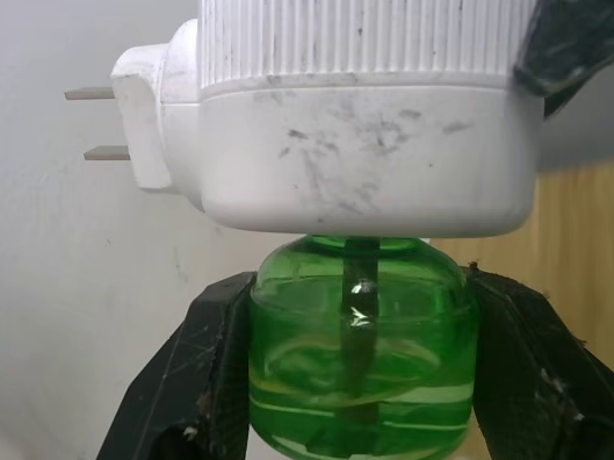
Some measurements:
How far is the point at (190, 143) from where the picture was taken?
7.2cm
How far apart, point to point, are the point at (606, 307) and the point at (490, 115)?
32.1cm
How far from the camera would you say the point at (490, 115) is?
5.8cm
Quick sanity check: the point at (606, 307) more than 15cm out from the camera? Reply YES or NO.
YES
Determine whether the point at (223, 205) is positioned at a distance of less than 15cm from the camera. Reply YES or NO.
YES
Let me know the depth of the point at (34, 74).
16.1cm
